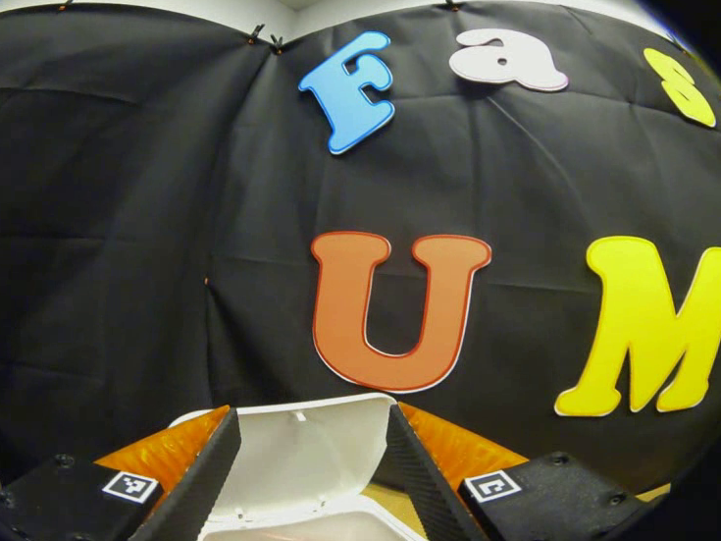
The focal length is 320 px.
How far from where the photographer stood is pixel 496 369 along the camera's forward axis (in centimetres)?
40.3

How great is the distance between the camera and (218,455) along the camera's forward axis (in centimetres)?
9.5

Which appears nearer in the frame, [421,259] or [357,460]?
[357,460]

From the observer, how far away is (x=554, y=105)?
39.2 centimetres

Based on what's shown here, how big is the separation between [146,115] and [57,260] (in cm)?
42.2

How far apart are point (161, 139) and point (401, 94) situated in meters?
0.53

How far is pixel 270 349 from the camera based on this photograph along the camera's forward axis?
0.57 metres

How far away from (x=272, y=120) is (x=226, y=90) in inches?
7.27

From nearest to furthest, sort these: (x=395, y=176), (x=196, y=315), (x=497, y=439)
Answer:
(x=497, y=439), (x=395, y=176), (x=196, y=315)

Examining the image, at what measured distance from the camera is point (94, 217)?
0.47 metres

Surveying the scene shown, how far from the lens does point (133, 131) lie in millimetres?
500

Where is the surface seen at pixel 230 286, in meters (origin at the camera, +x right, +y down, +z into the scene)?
(-0.276, 0.037, 0.622)

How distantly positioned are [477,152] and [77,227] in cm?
77.6

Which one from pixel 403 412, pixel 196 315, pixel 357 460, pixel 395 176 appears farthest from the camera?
pixel 196 315

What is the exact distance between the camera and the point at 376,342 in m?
0.49

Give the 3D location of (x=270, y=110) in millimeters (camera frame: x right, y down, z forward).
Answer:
(-207, -447, 650)

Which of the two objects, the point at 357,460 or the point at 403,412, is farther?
the point at 357,460

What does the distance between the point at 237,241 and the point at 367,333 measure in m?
0.35

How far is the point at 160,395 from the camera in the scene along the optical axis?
1.818 feet

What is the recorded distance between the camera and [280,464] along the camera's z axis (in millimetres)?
185

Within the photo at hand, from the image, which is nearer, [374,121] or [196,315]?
[374,121]

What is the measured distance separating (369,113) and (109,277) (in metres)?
0.65

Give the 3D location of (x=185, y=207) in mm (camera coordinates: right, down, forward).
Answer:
(-380, -162, 600)
